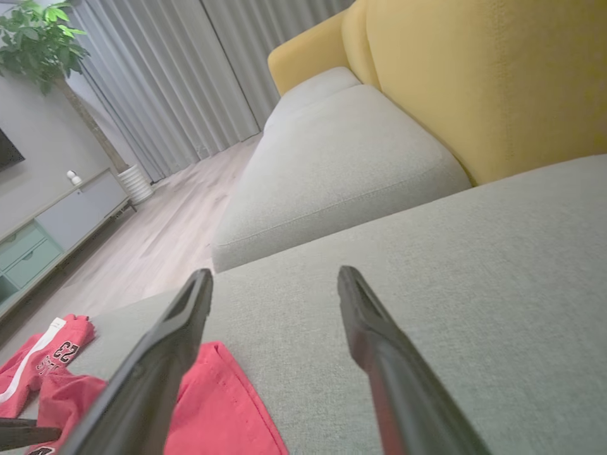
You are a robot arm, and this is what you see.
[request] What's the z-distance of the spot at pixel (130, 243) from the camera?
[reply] Maybe 223 cm.
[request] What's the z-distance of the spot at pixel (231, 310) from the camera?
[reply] Maybe 38 cm.
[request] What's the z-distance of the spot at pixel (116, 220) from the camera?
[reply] Maybe 318 cm.
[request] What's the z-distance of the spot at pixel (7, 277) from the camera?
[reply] Maybe 173 cm.
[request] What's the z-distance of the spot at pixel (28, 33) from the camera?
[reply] Maybe 249 cm.
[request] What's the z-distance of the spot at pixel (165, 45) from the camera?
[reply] Maybe 336 cm.
